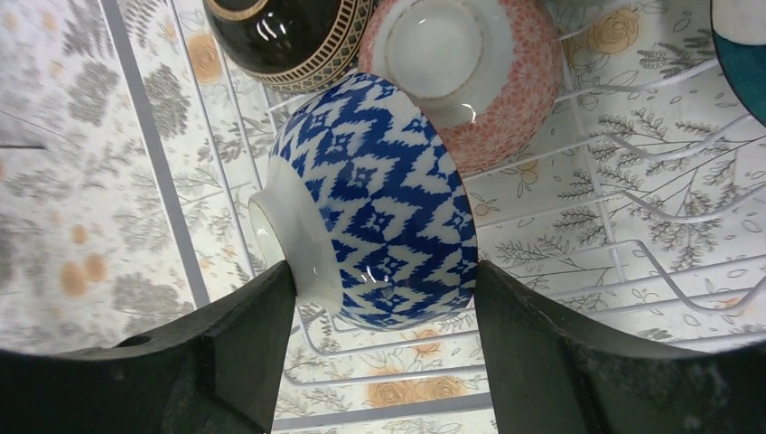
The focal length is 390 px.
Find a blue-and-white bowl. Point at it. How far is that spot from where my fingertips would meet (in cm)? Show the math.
Where the fingertips would meet: pixel (384, 269), depth: about 14.9 cm
Blue-and-white bowl: pixel (379, 217), depth: about 12.0 cm
Forward = object depth - fingertip depth = 12.0 - 14.9 = -2.9 cm
Right of the fingertips: about -0.1 cm
Down from the fingertips: about -2.0 cm
Straight-line distance = sqrt(forward^2 + right^2 + down^2) = sqrt((-2.9)^2 + (-0.1)^2 + (-2.0)^2) = 3.5 cm
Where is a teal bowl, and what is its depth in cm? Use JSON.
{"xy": [746, 63], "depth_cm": 14.4}
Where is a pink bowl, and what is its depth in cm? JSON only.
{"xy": [487, 81], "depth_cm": 18.1}
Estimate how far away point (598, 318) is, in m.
0.251
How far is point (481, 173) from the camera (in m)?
0.262
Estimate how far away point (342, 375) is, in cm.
31.9
